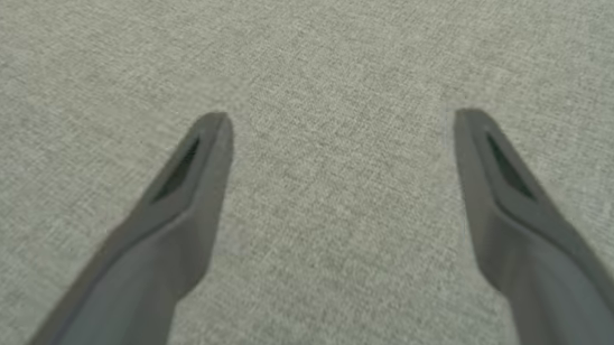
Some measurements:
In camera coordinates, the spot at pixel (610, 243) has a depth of 14.6 cm.
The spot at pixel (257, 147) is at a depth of 17.3 cm.
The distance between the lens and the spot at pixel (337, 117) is 17.9 cm.
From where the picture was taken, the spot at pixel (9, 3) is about 23.6 cm away.
